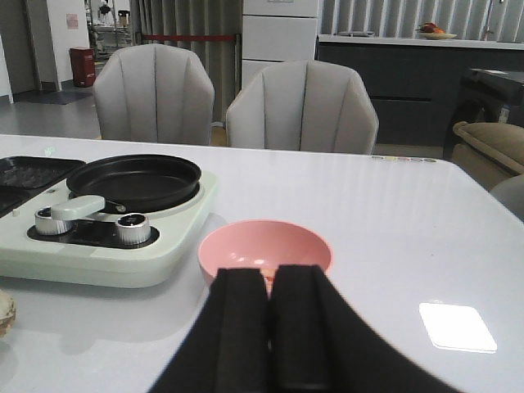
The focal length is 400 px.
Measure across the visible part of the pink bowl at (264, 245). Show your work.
Physical size ≈ 12.9 cm
Edges: (198, 255), (331, 255)
Size in pixels = 331 - 198 = 133 px
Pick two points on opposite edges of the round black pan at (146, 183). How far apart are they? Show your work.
Physical size ≈ 15.2 cm
Edges: (67, 185), (197, 182)
Size in pixels = √((197 - 67)² + (185 - 182)²) = 130 px
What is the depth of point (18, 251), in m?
0.38
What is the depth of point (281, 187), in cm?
70.8
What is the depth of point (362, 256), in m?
0.50
